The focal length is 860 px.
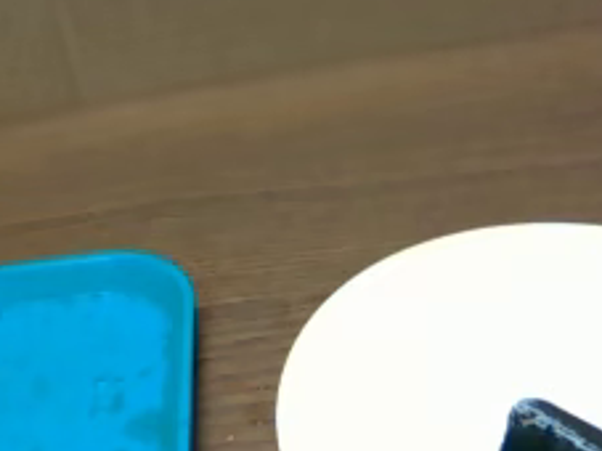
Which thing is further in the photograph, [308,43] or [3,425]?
[308,43]

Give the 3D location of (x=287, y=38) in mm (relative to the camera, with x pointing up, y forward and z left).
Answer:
(132, 614, 10)

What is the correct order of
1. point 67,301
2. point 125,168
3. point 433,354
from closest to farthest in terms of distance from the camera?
point 433,354
point 67,301
point 125,168

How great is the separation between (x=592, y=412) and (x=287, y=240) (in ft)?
0.548

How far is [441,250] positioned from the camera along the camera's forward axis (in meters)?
0.370

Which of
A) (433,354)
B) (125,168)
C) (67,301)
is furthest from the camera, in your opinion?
(125,168)

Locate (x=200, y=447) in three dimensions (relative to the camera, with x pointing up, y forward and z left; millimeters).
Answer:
(-85, 342, 40)

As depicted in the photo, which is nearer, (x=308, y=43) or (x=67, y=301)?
(x=67, y=301)

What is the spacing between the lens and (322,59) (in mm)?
623

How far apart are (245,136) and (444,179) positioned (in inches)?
5.27

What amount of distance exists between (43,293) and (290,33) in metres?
0.279

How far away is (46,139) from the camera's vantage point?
594 millimetres

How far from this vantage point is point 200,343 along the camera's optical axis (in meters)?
0.393

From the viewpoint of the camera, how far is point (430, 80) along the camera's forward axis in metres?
0.582

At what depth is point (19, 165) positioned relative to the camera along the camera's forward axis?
1.848 feet

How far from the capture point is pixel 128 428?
1.145 feet

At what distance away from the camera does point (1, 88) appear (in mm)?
625

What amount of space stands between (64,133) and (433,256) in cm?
32.5

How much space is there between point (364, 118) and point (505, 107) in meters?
0.078

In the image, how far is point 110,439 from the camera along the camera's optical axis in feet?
1.134

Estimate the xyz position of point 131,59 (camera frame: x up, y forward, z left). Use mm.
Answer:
(121, 617, 122)

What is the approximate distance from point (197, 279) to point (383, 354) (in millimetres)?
117

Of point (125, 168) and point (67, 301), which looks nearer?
point (67, 301)
